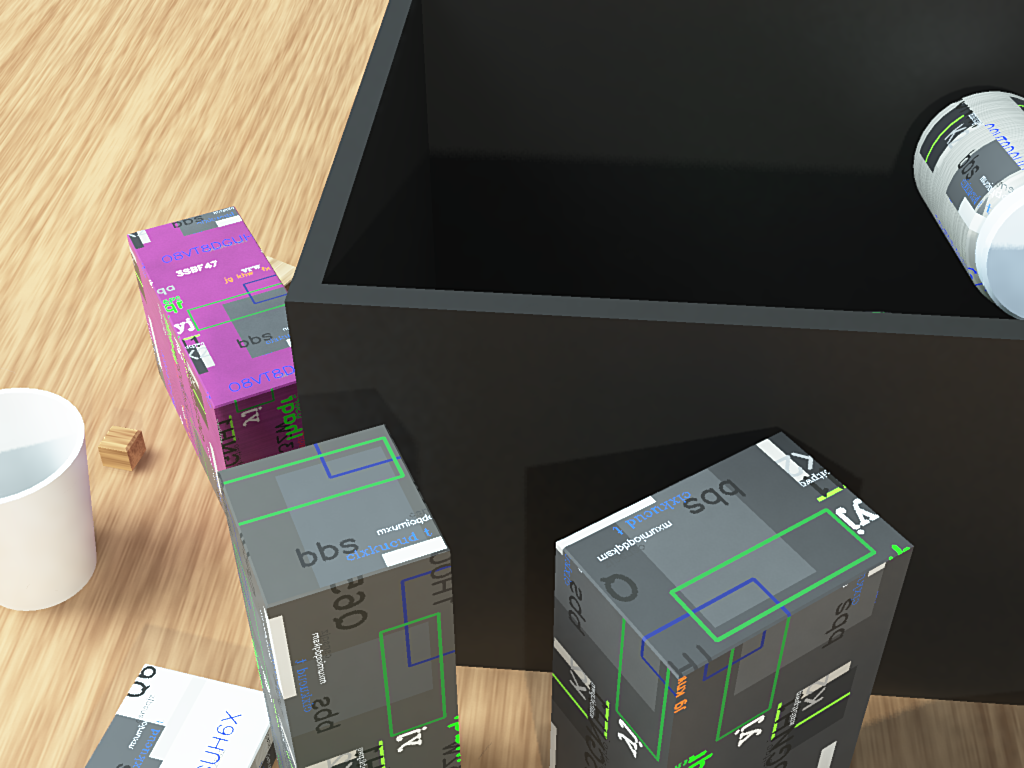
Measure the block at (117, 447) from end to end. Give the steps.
Physical span ≈ 2.4 cm
Edges: (99, 444), (144, 452)
Span in the image = √((144 − 99)² + (452 − 444)²) = 46 px
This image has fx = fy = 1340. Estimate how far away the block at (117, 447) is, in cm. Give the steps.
Depth = focal length × physical span ÷ span in the image = 1340 × 2.4 ÷ 46 = 69.9 cm
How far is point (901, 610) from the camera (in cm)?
59.6
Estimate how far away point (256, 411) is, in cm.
65.1
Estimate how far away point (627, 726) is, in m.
0.488
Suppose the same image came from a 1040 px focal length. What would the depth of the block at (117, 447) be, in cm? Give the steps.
Depth = focal length × physical span ÷ span in the image = 1040 × 2.4 ÷ 46 = 54.3 cm
